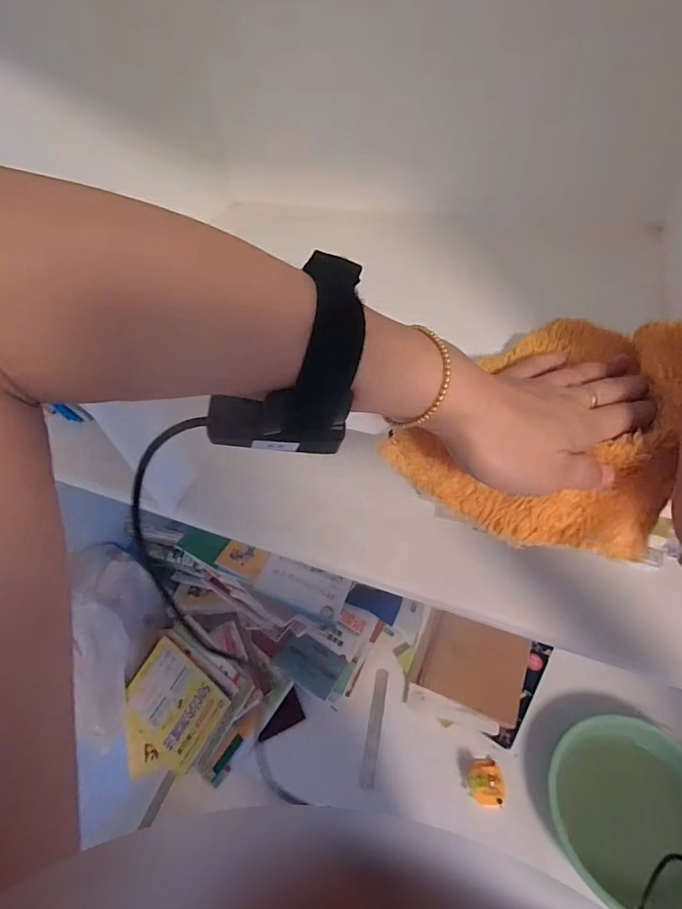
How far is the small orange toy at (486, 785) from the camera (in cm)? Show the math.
Endpoints: (486, 756), (486, 807)
True size ~ 9.7 cm
Size in pixels = 807 - 756 = 51 px
Focal length ~ 450 px
Distance from the camera = focal length * true size / size in pixels = 450 * 9.7 / 51 = 85.6 cm
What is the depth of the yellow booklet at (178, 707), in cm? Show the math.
Endpoints: (172, 638), (172, 773)
True size ~ 29.0 cm
Size in pixels = 773 - 638 = 135 px
Distance from the camera = focal length * true size / size in pixels = 450 * 29.0 / 135 = 96.7 cm
